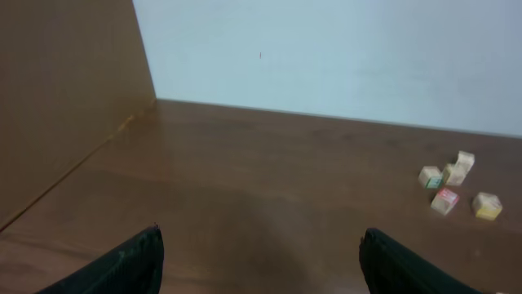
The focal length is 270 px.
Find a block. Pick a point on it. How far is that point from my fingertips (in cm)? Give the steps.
Where the fingertips would meet: pixel (260, 241), depth ≈ 9.5 cm
Block: pixel (430, 176), depth ≈ 53.3 cm
Ahead = object depth − fingertip depth = 53.3 − 9.5 = 43.8 cm
Right of the fingertips ≈ 34.0 cm
Down from the fingertips ≈ 2.6 cm
Total distance = √(ahead² + right² + down²) = √(43.8² + 34.0² + 2.6²) = 55.5 cm
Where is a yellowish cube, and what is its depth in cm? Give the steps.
Pixel: (486, 202)
Opposite edges: (484, 218), (489, 194)
Apparent size = √((489 − 484)² + (218 − 194)²) = 25 px
Real size ≈ 4.5 cm
Distance = focal length × real size ÷ apparent size = 270 × 4.5 ÷ 25 = 48.6 cm
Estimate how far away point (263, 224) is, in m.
0.474
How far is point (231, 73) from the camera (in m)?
0.750
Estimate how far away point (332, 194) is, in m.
0.532
